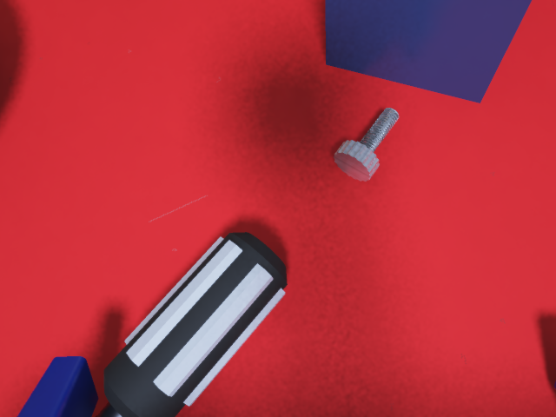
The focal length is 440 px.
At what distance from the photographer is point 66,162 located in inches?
5.59

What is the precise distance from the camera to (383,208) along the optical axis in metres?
0.124

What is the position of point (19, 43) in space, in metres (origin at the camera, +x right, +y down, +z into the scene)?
(-0.100, -0.064, 0.167)

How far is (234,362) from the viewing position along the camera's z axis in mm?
112

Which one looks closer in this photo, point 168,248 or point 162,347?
point 162,347

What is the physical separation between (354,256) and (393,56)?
60 mm

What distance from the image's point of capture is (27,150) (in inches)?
5.74

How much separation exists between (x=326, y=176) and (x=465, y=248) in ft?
0.138

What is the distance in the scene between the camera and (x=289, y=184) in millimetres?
130

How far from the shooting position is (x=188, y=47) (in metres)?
0.156

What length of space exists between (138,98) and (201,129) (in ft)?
0.090

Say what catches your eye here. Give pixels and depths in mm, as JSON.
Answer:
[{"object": "screwdriver", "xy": [195, 329], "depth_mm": 96}, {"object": "bolt", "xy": [361, 154], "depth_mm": 118}]

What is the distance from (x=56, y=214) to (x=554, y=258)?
140mm

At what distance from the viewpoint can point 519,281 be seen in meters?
0.112

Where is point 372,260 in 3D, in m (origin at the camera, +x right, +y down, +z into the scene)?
(0.025, 0.014, 0.118)

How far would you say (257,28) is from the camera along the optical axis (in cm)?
15.6
